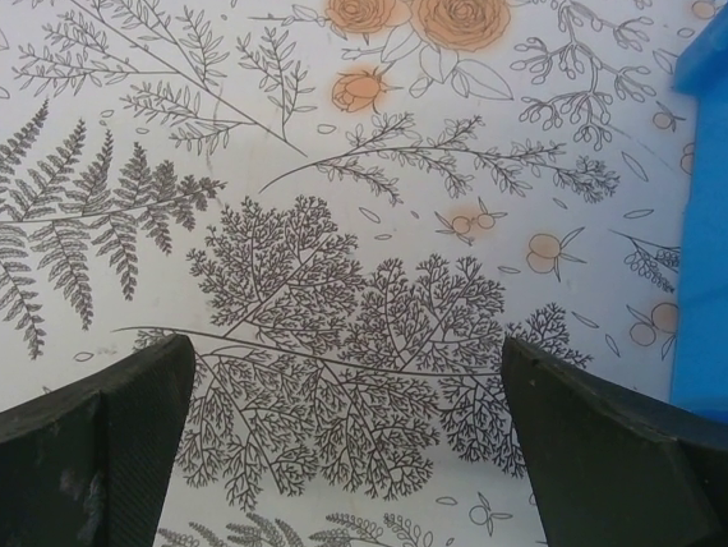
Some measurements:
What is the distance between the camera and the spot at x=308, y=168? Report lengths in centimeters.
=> 18.9 cm.
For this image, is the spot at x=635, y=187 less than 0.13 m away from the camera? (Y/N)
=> N.
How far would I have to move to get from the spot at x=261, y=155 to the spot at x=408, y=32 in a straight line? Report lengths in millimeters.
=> 79 mm.
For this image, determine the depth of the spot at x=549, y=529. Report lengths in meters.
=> 0.117 m.
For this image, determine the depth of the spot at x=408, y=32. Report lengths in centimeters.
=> 20.5 cm.
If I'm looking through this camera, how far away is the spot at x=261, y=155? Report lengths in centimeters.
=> 19.0 cm.
